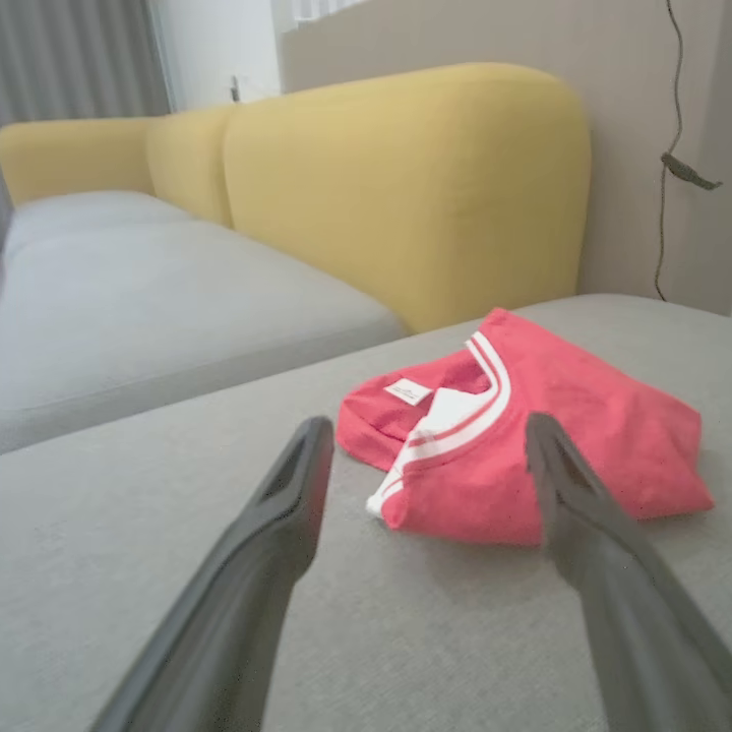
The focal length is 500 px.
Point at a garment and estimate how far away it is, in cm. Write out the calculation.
Pixel: (512, 384)
Edges: (357, 458), (670, 395)
Span in the image = sqrt((670 - 357)^2 + (458 - 395)^2) = 319 px
True span: about 21.7 cm
Depth = focal length * true span / span in the image = 500 * 21.7 / 319 = 34.0 cm
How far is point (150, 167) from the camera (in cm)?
239.6
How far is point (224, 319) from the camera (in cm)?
69.1
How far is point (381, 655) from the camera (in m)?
0.23
